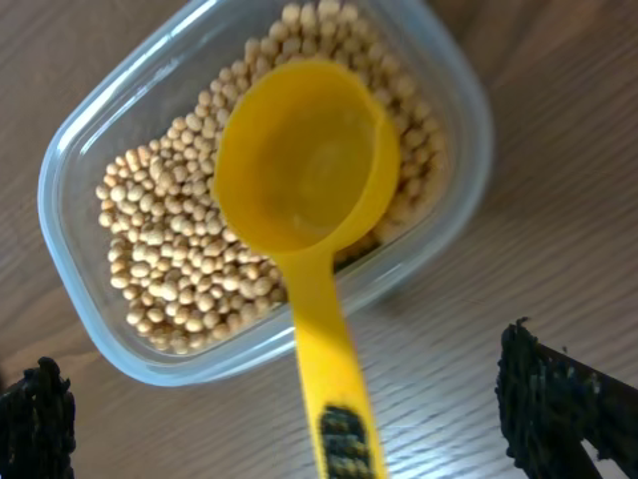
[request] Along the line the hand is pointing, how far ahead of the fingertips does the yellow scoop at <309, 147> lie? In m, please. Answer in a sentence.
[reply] Ignoring sideways offset, the yellow scoop at <309, 147> is ahead of the fingertips along the approach axis by 0.088 m.
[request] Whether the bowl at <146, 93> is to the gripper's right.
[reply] Nope
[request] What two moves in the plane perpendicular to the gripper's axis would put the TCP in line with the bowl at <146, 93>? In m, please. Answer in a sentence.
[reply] To line the gripper up with the bowl at <146, 93> in its own frame, it should move 0.049 m left and 0.052 m up.
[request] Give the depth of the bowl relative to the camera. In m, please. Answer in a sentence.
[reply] The bowl is at a depth of 0.170 m.
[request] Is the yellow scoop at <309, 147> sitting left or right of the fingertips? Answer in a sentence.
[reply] With respect to the fingers, the yellow scoop at <309, 147> is located on the right.
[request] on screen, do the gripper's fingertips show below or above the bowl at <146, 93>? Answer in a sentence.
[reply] In the image, the gripper's fingertips are below the bowl at <146, 93>.
